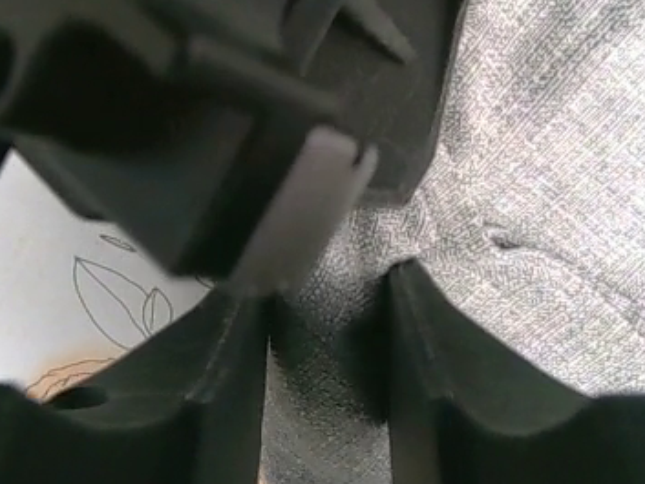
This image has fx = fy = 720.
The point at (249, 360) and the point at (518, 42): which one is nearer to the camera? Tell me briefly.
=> The point at (249, 360).
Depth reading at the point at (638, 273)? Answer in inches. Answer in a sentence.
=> It's 6.1 inches away.
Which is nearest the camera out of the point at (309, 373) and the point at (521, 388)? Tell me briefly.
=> The point at (521, 388).
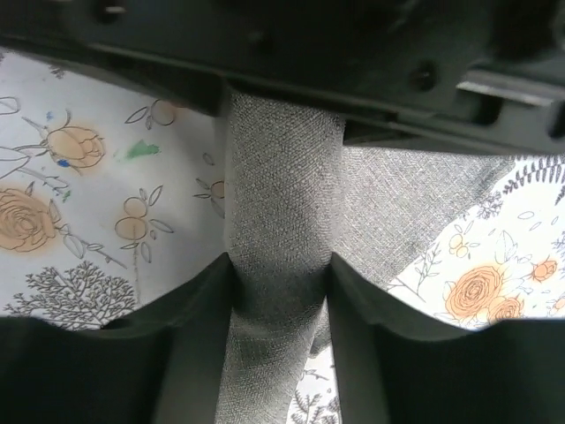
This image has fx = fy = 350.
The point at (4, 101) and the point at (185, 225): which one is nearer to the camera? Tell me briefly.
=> The point at (4, 101).
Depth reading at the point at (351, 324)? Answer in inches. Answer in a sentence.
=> It's 3.7 inches away.
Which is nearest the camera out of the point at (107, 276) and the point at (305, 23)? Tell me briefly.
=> The point at (305, 23).
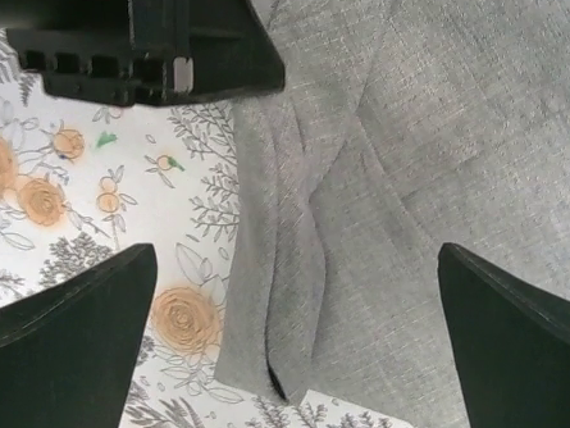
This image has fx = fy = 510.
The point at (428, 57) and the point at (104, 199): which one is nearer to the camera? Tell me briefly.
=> The point at (428, 57).
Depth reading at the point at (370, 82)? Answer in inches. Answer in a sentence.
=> It's 9.2 inches away.
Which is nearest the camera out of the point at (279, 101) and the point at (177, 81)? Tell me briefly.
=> The point at (177, 81).
